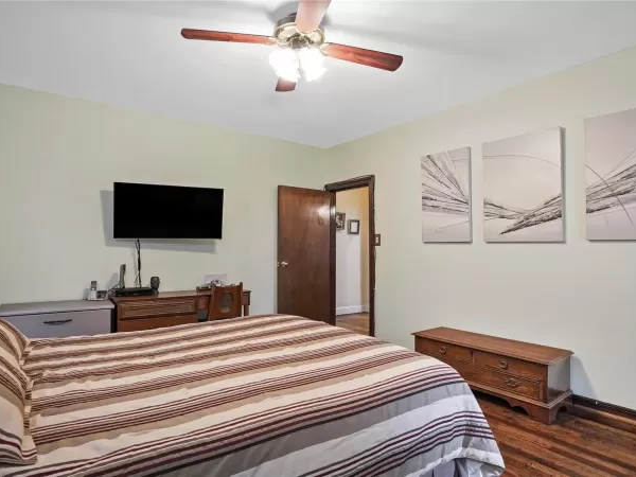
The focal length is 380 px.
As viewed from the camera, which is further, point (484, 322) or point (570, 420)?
point (484, 322)

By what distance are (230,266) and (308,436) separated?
138 inches

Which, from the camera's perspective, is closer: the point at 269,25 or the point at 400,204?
the point at 269,25

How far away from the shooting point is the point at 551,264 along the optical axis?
2955mm

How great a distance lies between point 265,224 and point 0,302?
2.63 meters

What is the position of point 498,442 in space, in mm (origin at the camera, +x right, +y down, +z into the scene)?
(1109, 1250, 2306)

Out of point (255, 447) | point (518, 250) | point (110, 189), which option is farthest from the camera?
point (110, 189)

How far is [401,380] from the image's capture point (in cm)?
148

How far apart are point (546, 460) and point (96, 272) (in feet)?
12.7

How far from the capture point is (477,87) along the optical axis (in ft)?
10.7

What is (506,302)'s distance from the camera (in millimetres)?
3229

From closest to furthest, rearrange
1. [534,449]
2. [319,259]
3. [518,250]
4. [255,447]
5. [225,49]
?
[255,447], [534,449], [225,49], [518,250], [319,259]

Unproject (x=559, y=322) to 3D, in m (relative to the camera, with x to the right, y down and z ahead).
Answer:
(1.87, 0.65, 2.90)

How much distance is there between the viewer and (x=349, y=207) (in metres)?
6.94

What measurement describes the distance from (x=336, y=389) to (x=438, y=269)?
272 centimetres

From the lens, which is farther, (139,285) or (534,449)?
(139,285)

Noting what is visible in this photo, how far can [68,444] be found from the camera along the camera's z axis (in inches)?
39.3

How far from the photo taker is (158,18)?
92.0 inches

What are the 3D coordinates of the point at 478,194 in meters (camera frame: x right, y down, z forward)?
(1.48, -0.41, 3.47)

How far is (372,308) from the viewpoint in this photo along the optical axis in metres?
4.56

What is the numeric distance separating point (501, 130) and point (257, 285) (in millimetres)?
3132

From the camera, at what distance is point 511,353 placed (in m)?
2.76

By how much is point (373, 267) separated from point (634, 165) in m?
2.63
